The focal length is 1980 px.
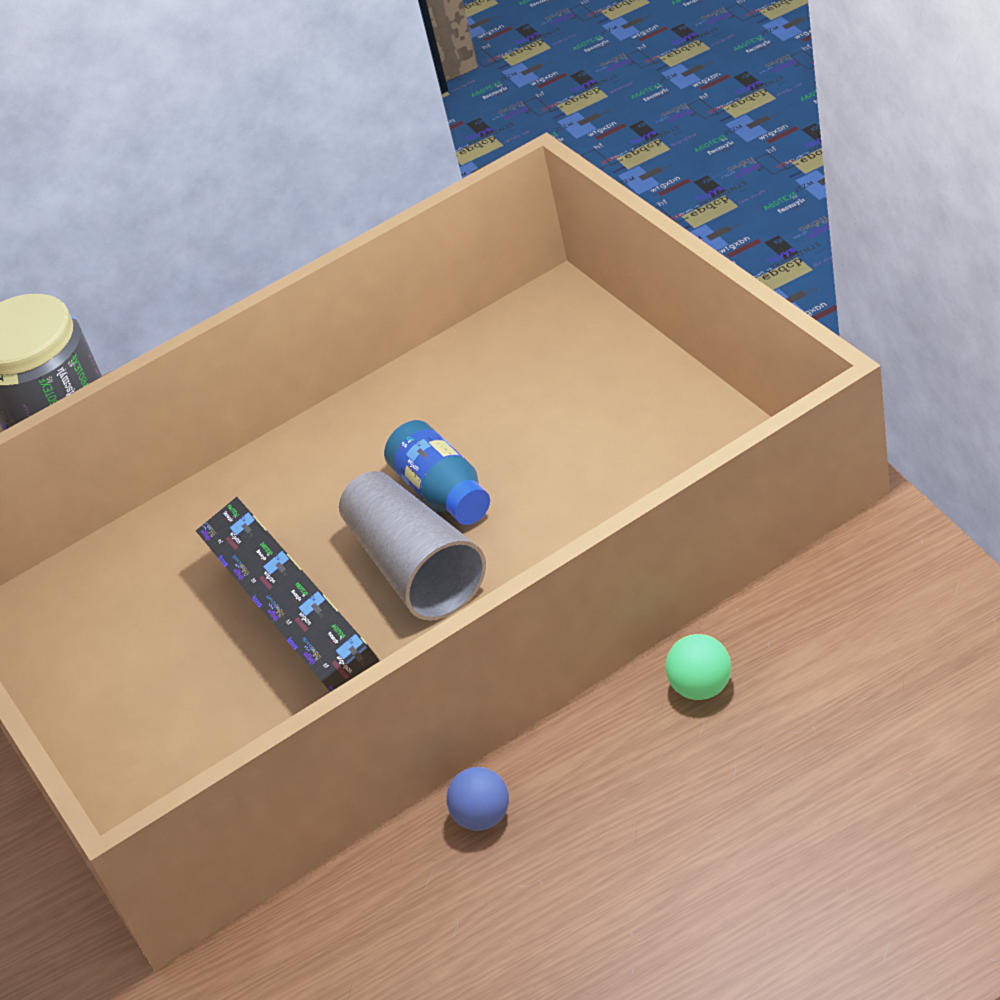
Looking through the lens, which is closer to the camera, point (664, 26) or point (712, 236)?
point (712, 236)

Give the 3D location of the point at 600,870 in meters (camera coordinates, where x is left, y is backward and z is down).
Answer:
(-0.062, -1.222, 0.229)

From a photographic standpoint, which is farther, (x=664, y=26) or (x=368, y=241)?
(x=664, y=26)

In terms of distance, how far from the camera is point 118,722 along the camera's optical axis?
138.2 cm

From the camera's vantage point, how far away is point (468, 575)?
139.9 cm

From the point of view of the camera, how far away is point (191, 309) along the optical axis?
6.735 ft

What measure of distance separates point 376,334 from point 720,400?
28.4cm

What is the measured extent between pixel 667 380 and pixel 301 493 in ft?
0.966

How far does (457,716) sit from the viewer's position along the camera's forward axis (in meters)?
1.266

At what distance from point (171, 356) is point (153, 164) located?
0.514m

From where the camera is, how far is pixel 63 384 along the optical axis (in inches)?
58.50

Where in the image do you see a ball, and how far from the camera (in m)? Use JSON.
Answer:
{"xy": [477, 798], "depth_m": 1.234}

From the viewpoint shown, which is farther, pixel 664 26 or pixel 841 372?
pixel 664 26

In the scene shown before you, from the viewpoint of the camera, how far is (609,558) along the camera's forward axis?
126.7 cm

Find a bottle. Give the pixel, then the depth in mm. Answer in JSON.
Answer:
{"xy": [436, 471], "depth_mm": 1439}

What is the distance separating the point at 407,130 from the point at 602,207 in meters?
0.565

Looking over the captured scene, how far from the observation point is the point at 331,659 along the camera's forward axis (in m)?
1.318

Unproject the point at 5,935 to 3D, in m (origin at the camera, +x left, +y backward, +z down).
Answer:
(0.319, -1.274, 0.281)

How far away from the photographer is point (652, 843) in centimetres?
122.9
